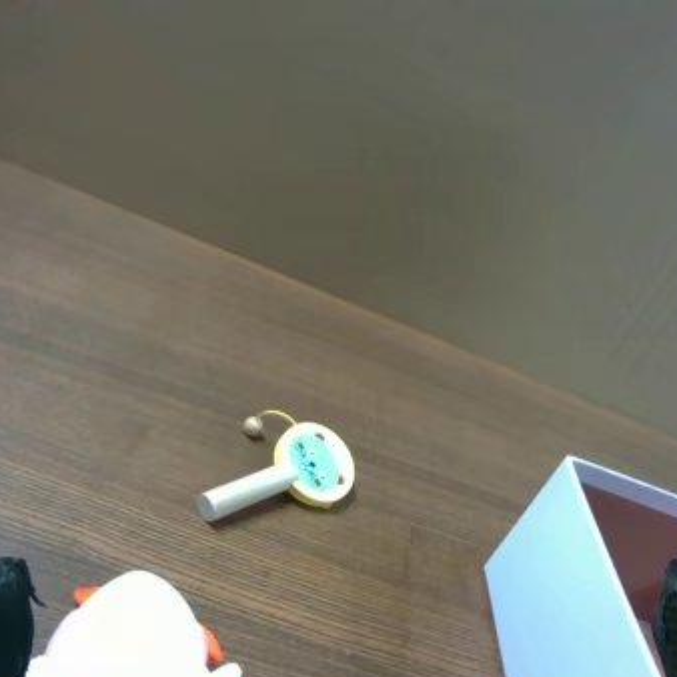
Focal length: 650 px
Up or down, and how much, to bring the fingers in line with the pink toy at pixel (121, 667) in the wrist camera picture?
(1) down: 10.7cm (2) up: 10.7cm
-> (1) down: 10.7cm
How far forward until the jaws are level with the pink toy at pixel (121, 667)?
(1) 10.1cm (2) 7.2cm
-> (2) 7.2cm
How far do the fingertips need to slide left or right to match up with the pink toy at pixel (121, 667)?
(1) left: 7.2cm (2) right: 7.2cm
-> (1) left: 7.2cm
